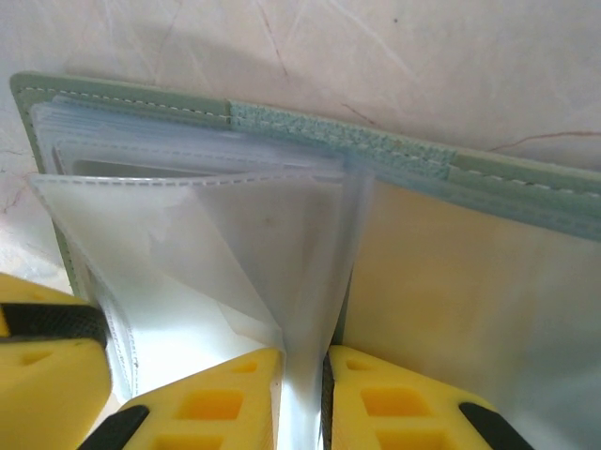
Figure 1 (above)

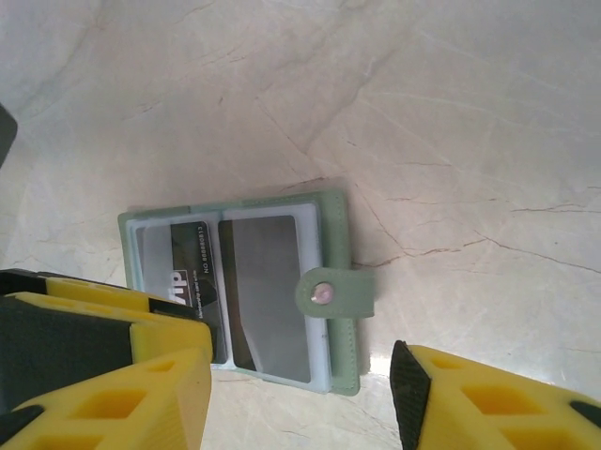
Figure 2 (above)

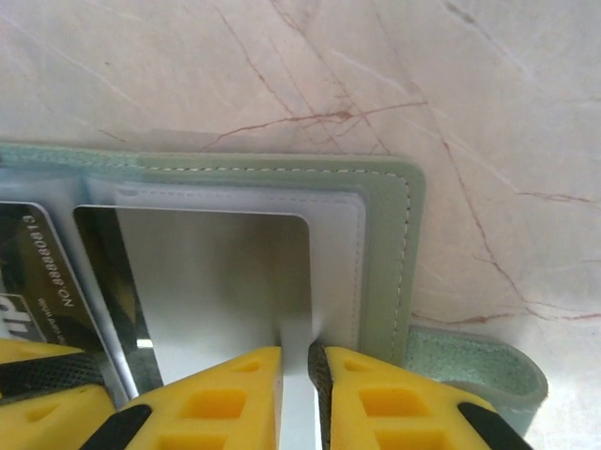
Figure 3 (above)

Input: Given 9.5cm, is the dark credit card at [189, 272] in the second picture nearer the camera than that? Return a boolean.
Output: False
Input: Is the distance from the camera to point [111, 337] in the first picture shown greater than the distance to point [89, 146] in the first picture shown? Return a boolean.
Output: True
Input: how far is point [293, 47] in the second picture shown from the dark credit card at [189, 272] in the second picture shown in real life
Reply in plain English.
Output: Taking depth into account, the dark credit card at [189, 272] in the second picture shown and point [293, 47] in the second picture shown are 14cm apart.
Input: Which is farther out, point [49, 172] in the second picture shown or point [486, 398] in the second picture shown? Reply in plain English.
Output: Between point [49, 172] in the second picture shown and point [486, 398] in the second picture shown, the greater distance from the camera belongs to point [49, 172] in the second picture shown.
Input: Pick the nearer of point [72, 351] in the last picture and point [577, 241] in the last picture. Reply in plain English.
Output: In the depth comparison of point [72, 351] in the last picture and point [577, 241] in the last picture, the closer one is point [577, 241] in the last picture.
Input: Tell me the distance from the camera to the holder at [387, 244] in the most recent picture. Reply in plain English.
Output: From the look of it, the holder at [387, 244] in the most recent picture is 7cm from the camera.
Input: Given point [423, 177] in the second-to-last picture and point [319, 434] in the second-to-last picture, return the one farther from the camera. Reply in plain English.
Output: Of point [423, 177] in the second-to-last picture and point [319, 434] in the second-to-last picture, the more distant from the viewpoint is point [319, 434] in the second-to-last picture.
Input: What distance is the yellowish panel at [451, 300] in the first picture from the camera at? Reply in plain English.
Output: The yellowish panel at [451, 300] in the first picture lies at roughly 7cm from the camera.
